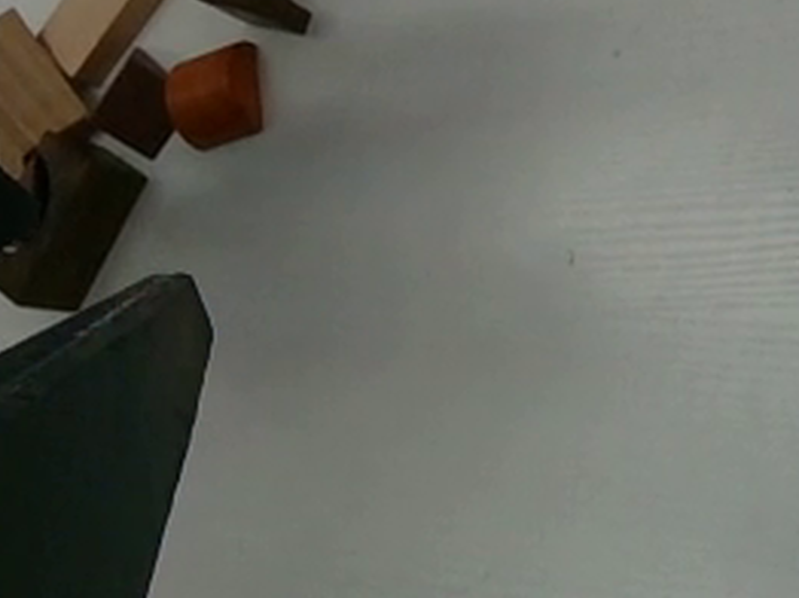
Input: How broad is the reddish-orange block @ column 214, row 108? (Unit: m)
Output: 0.034 m
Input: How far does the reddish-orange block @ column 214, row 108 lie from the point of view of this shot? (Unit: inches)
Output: 17.1 in
